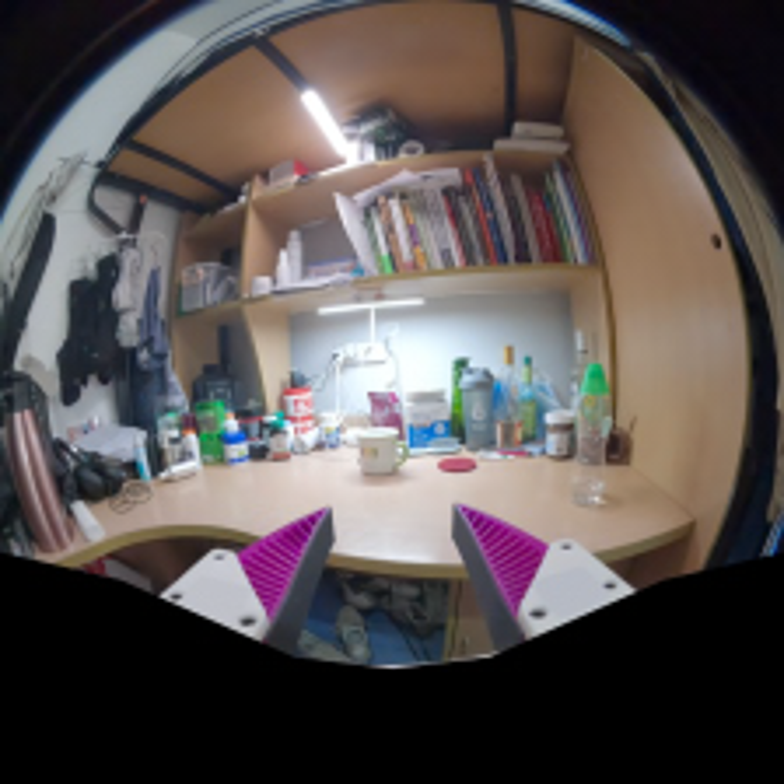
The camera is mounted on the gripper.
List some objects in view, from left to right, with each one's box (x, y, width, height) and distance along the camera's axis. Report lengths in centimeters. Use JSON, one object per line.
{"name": "white mug", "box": [357, 427, 53, 49], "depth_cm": 65.7}
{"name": "book", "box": [388, 192, 28, 81], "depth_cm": 71.9}
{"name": "gray shaker bottle", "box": [458, 368, 36, 84], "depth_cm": 75.2}
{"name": "book", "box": [483, 154, 31, 108], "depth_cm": 62.9}
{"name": "book", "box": [500, 178, 32, 84], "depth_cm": 63.9}
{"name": "green glass bottle", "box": [518, 357, 18, 84], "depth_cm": 77.9}
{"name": "book", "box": [525, 186, 31, 76], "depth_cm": 64.1}
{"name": "clear plastic bottle", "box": [570, 364, 42, 144], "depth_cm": 39.4}

